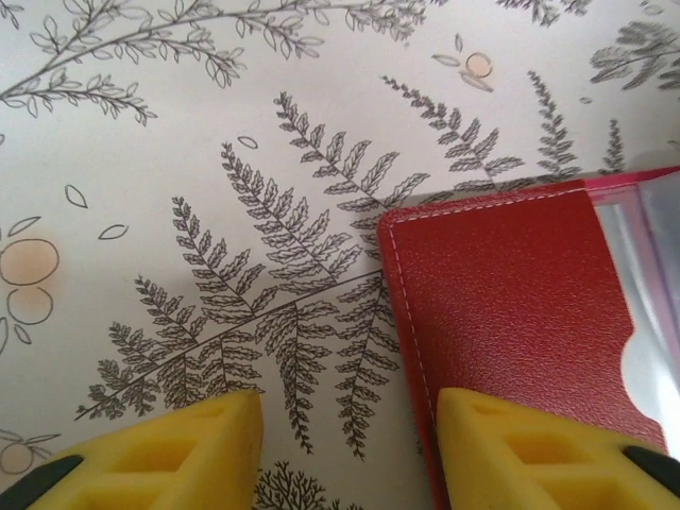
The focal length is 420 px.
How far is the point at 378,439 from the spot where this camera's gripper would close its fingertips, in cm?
1.5

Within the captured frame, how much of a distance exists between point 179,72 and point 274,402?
0.09 meters

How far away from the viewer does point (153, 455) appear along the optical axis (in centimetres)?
7.2

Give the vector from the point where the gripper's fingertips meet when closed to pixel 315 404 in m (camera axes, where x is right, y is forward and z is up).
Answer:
(-0.009, 0.006, -0.002)

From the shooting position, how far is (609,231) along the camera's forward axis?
0.353 feet

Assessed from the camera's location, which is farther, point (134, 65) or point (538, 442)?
point (134, 65)

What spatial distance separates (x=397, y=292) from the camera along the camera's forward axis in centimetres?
10.0

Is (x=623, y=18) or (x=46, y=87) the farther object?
(x=623, y=18)

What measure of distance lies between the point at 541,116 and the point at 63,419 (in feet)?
0.47

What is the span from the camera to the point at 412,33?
0.376 feet

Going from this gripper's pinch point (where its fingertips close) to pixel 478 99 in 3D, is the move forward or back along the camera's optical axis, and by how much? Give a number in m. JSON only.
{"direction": "forward", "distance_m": 0.021}

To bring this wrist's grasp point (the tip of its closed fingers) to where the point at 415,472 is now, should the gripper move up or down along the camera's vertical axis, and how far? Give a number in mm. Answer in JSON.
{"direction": "down", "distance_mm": 19}

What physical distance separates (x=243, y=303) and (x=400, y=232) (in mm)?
42

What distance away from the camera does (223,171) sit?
103mm

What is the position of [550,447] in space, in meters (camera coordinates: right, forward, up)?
(0.036, 0.071, -0.033)

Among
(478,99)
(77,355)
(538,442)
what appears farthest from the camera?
(478,99)

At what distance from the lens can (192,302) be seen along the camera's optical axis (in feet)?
0.32

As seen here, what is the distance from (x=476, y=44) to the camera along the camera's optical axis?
117 millimetres

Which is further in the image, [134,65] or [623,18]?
[623,18]

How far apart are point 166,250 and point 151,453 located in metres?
0.05

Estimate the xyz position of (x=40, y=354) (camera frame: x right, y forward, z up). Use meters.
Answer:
(-0.069, 0.093, -0.022)

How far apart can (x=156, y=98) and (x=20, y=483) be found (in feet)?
0.28

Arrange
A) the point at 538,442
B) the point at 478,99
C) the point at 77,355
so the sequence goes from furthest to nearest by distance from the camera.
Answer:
the point at 478,99 > the point at 77,355 > the point at 538,442

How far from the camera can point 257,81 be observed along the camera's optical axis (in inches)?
4.21

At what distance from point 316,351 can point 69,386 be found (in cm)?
5.7

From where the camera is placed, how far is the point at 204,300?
0.10m

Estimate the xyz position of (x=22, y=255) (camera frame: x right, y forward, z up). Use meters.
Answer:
(-0.074, 0.095, 0.000)
